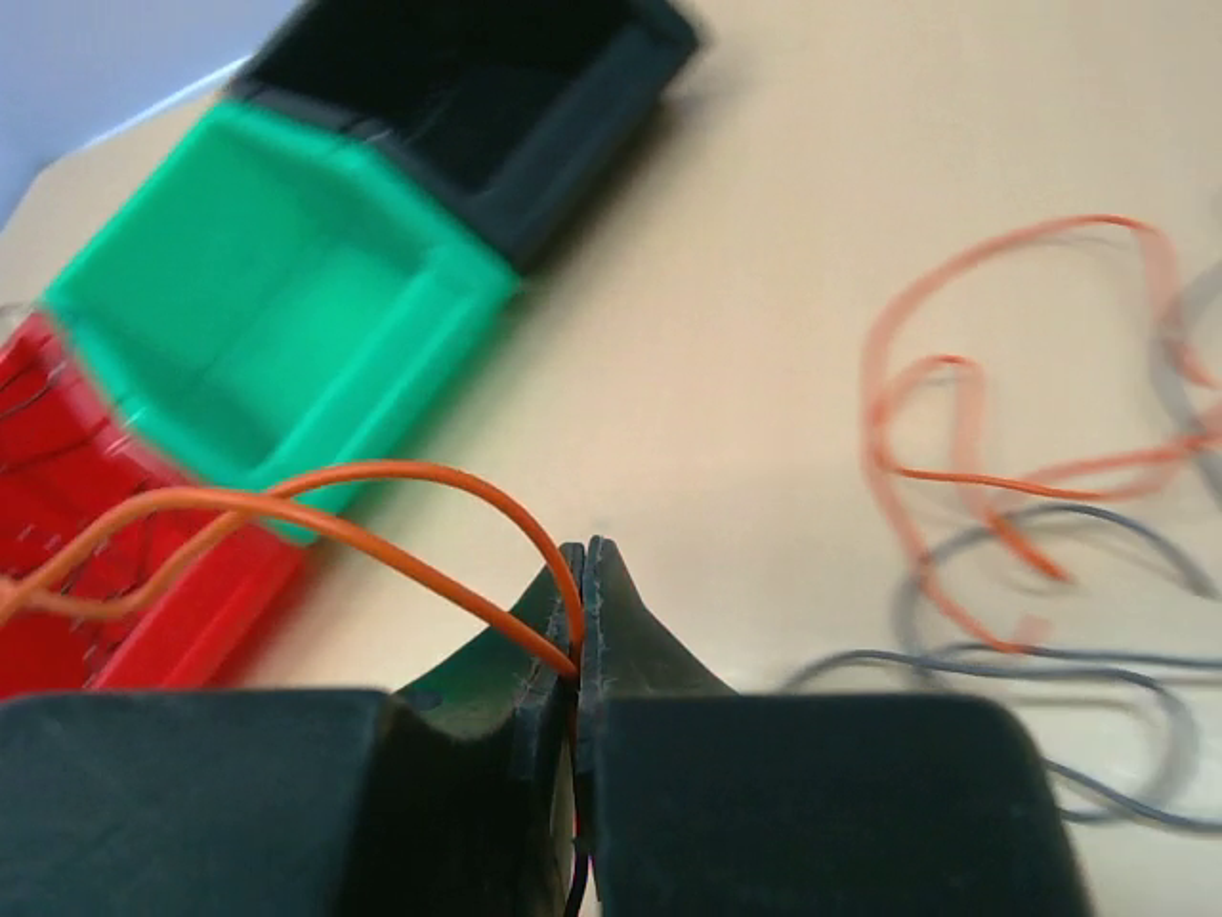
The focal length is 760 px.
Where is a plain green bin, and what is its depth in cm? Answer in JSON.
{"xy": [281, 300], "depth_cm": 37.7}
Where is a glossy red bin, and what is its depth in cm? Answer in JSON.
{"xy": [69, 463], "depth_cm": 34.1}
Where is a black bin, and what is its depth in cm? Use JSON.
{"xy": [503, 104], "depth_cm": 36.9}
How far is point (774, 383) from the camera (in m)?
0.235
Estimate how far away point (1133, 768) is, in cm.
15.5
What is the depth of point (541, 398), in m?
0.276
